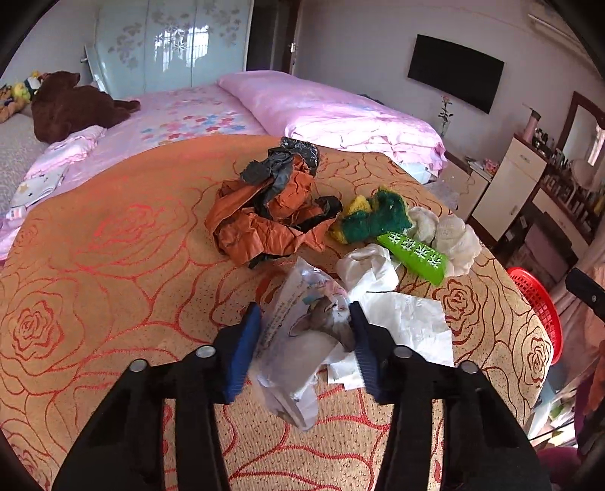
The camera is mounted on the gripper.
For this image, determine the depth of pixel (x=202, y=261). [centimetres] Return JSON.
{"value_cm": 15.8}

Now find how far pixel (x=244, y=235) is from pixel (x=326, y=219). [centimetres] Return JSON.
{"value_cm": 6.3}

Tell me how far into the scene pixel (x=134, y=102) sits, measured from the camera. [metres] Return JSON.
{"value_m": 0.989}

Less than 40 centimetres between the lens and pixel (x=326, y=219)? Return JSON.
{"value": true}

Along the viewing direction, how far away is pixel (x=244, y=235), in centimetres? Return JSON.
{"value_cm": 14.0}

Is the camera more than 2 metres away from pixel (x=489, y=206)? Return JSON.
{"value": false}

